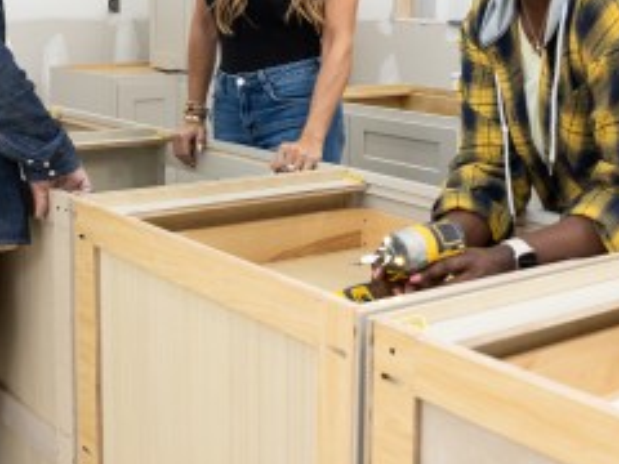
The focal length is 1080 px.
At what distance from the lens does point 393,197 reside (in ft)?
5.96

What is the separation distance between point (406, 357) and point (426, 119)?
86.1 inches

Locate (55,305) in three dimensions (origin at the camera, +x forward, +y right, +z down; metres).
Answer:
(1.73, -0.41, 0.12)

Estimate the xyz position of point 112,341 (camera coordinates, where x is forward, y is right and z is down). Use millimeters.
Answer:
(1574, -287, 158)

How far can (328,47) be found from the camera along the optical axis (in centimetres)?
219

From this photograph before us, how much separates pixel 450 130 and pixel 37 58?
2156 mm

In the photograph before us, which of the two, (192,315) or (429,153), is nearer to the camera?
(192,315)

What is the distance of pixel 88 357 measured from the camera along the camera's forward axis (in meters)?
1.63

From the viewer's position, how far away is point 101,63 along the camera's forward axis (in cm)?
467

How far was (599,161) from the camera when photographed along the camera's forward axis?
141 centimetres

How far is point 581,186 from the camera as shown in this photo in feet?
4.89

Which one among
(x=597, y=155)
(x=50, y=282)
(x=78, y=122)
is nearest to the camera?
(x=597, y=155)

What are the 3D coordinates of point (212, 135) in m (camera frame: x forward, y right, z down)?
(2.40, -0.22, -0.22)

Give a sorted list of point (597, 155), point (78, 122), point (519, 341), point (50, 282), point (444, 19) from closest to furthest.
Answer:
point (519, 341) < point (597, 155) < point (50, 282) < point (78, 122) < point (444, 19)

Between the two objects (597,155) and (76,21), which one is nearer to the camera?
(597,155)

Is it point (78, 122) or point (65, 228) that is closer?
point (65, 228)

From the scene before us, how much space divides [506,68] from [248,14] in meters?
0.87

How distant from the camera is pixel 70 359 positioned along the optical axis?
168 cm

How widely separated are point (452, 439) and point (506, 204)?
0.58m

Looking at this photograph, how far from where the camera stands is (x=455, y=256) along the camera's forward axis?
135 centimetres

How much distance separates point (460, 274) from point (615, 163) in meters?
0.24

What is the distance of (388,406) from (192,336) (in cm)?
37

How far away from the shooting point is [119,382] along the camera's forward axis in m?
1.57
